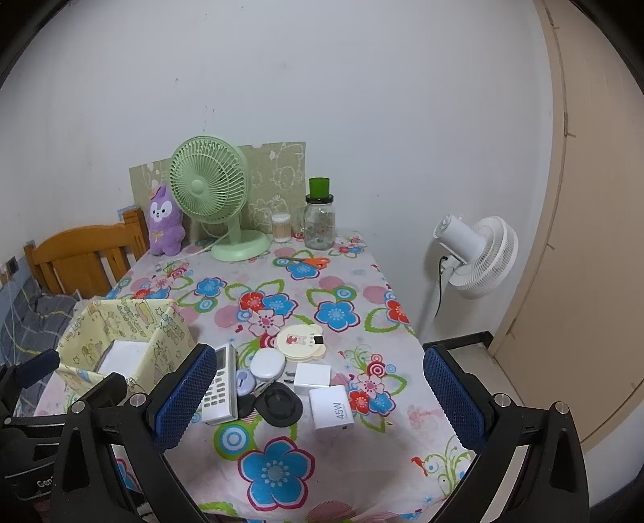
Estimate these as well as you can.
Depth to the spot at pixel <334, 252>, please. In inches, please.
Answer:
About 25.5 inches.
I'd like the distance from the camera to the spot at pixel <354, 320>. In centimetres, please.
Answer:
About 42.5 centimetres.
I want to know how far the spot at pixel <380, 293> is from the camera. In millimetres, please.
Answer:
About 490 millimetres.
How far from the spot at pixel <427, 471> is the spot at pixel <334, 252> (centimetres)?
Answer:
About 53.9 centimetres.
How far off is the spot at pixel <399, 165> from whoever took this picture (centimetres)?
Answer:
About 68.8 centimetres.
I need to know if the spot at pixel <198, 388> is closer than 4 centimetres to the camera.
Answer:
No.
